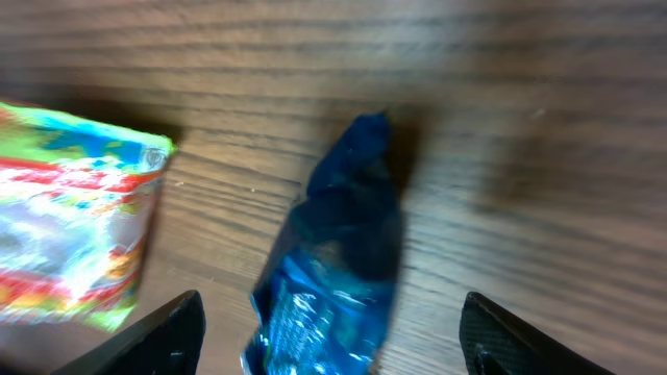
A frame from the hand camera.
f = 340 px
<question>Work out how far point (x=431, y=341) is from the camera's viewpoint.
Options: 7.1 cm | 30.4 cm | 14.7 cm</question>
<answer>14.7 cm</answer>
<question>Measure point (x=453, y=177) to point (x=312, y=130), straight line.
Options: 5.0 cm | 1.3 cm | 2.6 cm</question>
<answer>5.0 cm</answer>
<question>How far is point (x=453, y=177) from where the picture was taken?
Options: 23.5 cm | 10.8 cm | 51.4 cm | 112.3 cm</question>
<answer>10.8 cm</answer>
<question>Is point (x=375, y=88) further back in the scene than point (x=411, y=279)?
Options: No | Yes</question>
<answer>No</answer>
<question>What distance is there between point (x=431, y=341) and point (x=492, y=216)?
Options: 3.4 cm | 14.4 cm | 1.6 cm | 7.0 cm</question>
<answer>7.0 cm</answer>
